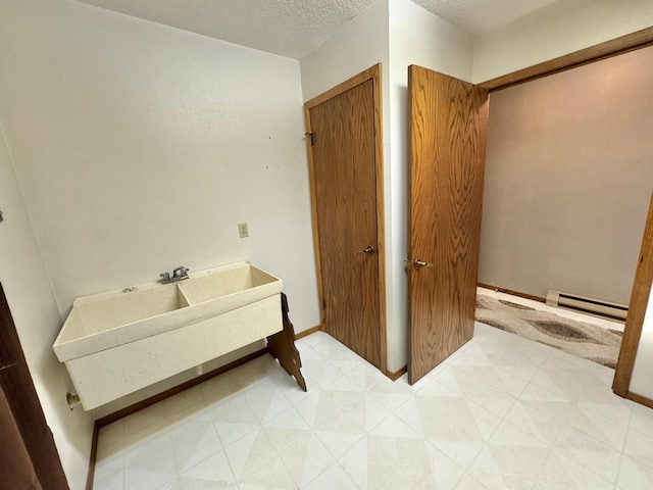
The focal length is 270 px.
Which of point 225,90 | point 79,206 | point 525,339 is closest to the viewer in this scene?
point 79,206

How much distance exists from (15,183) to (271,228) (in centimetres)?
131

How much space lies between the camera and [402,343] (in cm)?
182

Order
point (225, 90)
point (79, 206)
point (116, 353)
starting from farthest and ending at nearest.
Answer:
point (225, 90) > point (79, 206) > point (116, 353)

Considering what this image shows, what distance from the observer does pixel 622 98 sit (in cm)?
216

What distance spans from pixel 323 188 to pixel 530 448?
75.2 inches

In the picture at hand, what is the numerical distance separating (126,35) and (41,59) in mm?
401

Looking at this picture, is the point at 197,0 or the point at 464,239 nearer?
the point at 197,0

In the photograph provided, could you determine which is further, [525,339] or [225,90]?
[525,339]

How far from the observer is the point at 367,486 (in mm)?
1186

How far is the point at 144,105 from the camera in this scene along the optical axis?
59.1 inches

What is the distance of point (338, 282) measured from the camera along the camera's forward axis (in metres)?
2.14

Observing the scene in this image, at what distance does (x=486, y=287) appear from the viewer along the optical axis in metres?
3.25

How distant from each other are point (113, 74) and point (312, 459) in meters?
2.22

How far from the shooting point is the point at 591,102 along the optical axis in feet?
7.56

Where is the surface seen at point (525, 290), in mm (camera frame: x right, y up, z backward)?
(2176, -495, -2912)

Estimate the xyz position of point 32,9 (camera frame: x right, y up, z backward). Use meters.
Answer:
(-1.34, 1.07, -1.21)

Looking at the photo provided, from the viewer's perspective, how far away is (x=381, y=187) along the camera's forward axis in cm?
158

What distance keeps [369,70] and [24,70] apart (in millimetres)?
1657

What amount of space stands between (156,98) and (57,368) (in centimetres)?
145

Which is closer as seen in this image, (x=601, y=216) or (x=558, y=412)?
(x=558, y=412)

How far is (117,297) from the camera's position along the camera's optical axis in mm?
1518

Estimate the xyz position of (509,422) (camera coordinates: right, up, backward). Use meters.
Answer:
(0.99, -0.96, -1.45)
